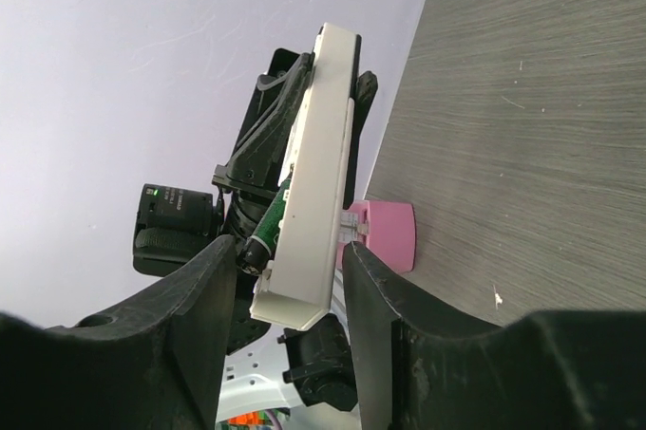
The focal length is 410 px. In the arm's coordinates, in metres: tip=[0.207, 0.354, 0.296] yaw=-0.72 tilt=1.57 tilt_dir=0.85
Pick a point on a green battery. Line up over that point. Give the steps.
Green battery: at (270, 227)
Where the gripper would land: (289, 249)
Offset right in the image ~ 0.002 m
Offset up in the image ~ 0.007 m
Image right, in the arm's axes = (cos(yaw), sin(yaw)) = (cos(-0.72), sin(-0.72)) = (0.752, -0.659)
Image up, in the arm's axes = (-sin(yaw), cos(yaw)) = (0.659, 0.752)
Move = offset right * image right + offset up * image up = 0.002 * (0.752, -0.659) + 0.007 * (0.659, 0.752) = (0.006, 0.004) m
New position = tip + move = (0.207, 0.354) + (0.006, 0.004) = (0.213, 0.358) m
Length of the move = sqrt(0.006**2 + 0.004**2) = 0.007 m
Already lined up (within 0.02 m)? 0.007 < 0.02, so yes
